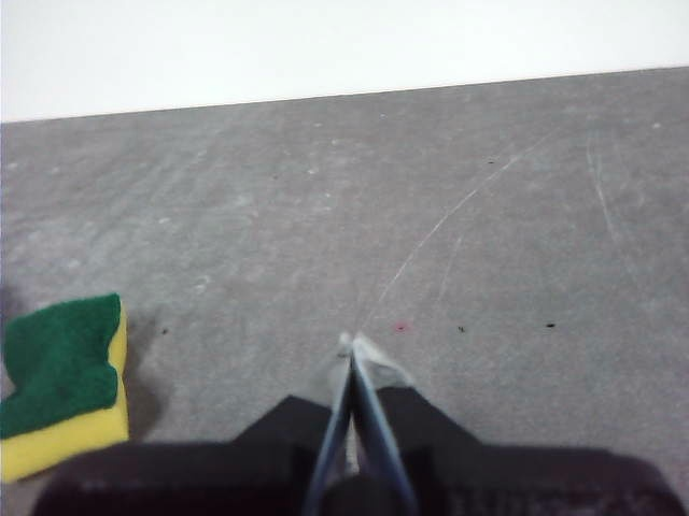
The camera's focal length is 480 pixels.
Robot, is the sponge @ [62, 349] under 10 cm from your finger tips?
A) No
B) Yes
A) No
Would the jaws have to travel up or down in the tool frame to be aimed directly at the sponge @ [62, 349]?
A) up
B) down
B) down
